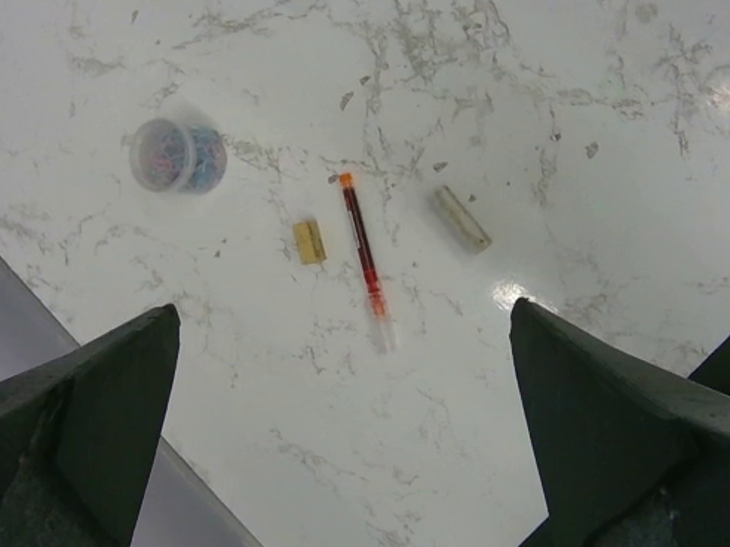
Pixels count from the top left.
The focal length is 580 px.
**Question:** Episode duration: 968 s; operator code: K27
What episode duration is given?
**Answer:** The episode duration is 968 s.

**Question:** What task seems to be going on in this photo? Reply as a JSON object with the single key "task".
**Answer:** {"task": "moving an open gripper over a surface to pick up small items"}

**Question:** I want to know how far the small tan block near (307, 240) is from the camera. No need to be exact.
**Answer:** about 0.45 m

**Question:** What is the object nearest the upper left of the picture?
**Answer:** It is a small, clear round container with colourful little items inside.

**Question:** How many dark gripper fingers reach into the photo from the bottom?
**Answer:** Two dark gripper fingers are visible.

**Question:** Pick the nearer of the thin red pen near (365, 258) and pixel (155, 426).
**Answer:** pixel (155, 426)

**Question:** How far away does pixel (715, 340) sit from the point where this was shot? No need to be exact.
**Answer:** about 0.38 m

